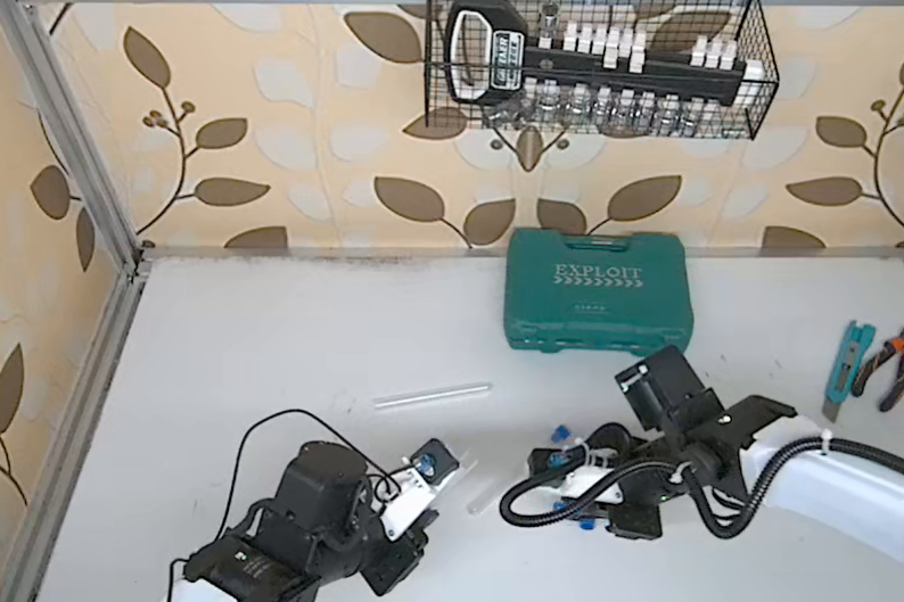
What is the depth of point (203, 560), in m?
0.603
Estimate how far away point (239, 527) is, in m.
0.658
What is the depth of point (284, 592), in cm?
60.3
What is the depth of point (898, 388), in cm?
106.0
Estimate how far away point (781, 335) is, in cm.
113.3
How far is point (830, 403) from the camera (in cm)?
106.4
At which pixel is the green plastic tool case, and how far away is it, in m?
(644, 306), 1.110 m
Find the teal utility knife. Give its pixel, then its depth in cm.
(857, 339), 111.7 cm
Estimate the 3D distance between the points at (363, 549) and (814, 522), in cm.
36.0
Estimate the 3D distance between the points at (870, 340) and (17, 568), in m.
1.105
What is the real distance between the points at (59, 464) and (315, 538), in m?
0.598
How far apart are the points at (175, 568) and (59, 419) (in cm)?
62.2
